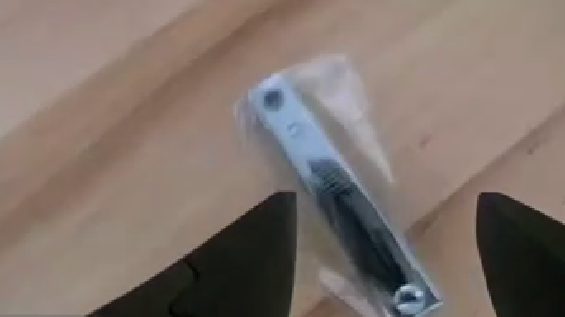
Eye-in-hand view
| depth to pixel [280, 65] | 0.163 metres. |
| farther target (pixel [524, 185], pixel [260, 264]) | Pixel [524, 185]. |
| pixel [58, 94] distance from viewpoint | 0.162 metres. |
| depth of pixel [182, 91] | 0.162 metres. |
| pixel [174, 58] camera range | 0.162 metres. |
